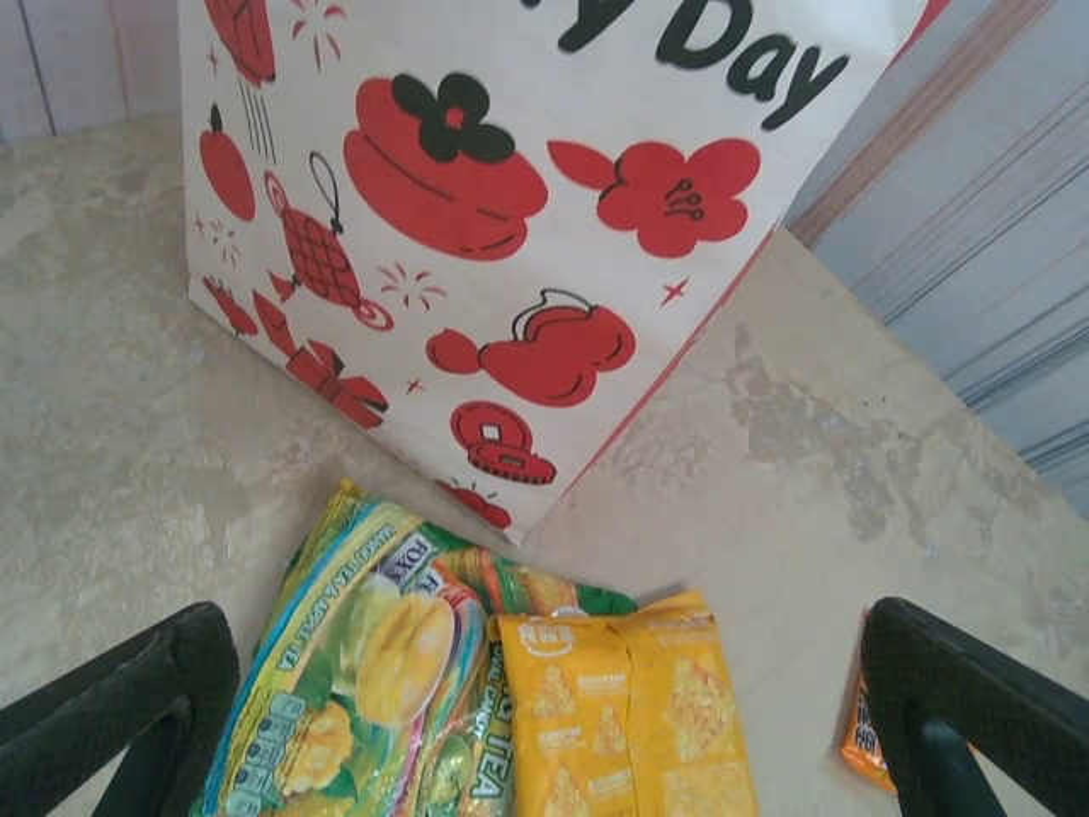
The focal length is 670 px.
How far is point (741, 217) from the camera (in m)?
0.170
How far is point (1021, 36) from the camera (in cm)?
48.2
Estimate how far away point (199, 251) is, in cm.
29.3
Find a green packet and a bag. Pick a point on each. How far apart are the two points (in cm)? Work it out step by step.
Green packet: at (371, 707), depth ≈ 24.3 cm
Bag: at (473, 213), depth ≈ 18.5 cm
Offset in the image plane ≈ 17.0 cm
Depth offset = 24.3 - 18.5 = 5.8 cm
Straight-line distance = √(offset in the image plane² + depth offset²) = √(17.0² + 5.8²) = 18.0 cm
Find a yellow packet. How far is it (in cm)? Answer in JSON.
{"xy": [625, 710], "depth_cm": 27.5}
